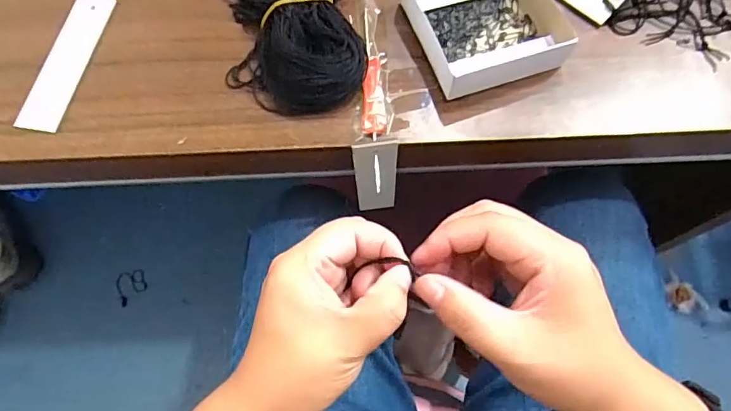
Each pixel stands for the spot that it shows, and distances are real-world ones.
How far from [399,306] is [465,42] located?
0.769 ft

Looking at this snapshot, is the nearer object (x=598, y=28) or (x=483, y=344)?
(x=483, y=344)

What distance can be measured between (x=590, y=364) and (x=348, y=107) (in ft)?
0.749

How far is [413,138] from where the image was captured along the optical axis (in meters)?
0.350

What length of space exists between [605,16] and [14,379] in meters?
1.230

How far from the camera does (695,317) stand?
1019 mm

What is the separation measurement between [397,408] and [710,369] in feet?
2.927

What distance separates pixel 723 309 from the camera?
100.8 cm

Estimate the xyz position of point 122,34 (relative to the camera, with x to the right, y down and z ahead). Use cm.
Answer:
(-19.2, -13.6, 38.4)

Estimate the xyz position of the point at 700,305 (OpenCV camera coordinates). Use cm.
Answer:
(69.8, 20.9, 101.0)

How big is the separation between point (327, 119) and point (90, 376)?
1.007 metres

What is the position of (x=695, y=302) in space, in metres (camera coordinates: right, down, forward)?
(0.689, 0.203, 1.012)

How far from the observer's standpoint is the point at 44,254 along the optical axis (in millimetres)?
1058

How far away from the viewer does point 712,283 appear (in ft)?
3.473

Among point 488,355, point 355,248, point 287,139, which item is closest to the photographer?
point 488,355

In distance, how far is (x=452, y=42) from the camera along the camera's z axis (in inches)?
14.66

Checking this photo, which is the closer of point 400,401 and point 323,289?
point 323,289

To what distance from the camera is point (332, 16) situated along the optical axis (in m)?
0.359

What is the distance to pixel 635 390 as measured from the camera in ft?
0.769

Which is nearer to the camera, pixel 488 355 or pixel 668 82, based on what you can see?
pixel 488 355

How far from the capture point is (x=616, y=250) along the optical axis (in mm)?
426

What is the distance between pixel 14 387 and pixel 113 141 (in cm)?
95.6

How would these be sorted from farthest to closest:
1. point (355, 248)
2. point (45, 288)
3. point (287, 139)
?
point (45, 288) > point (287, 139) > point (355, 248)
